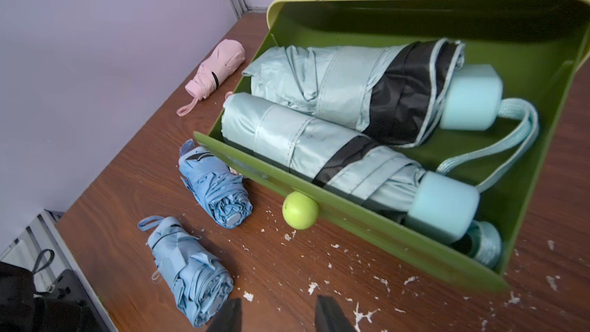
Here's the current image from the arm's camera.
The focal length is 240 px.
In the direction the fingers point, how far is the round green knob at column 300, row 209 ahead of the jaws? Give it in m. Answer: About 0.063 metres, forward only.
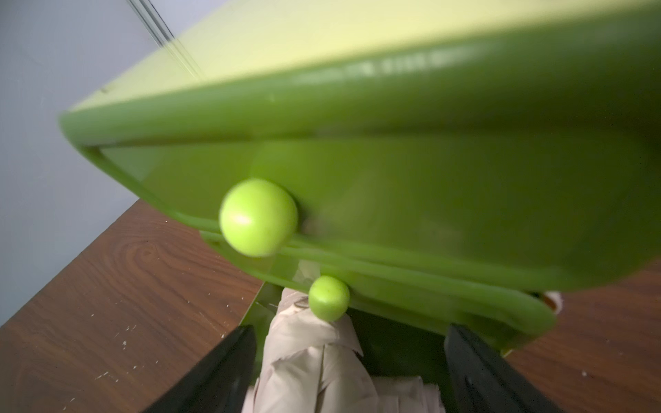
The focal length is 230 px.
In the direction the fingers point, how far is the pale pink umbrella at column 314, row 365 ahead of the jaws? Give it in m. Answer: About 0.024 metres, forward only.
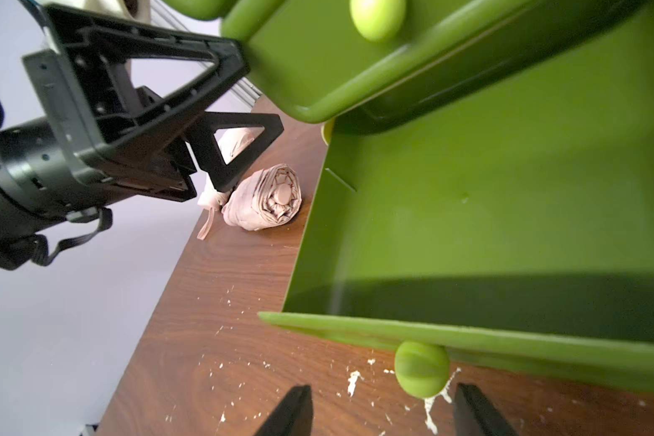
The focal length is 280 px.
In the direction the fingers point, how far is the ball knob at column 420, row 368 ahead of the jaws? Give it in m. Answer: About 0.016 metres, forward only.
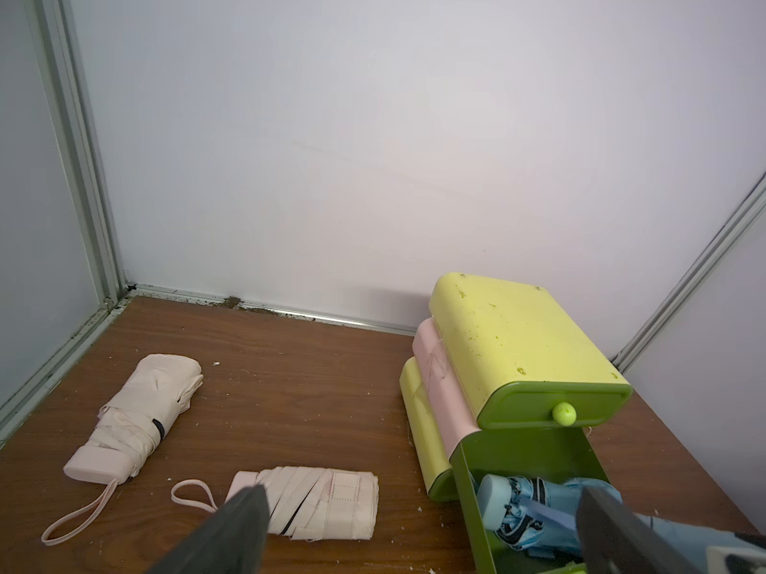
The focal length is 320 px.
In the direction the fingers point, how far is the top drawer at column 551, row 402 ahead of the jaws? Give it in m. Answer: About 0.198 metres, forward only.
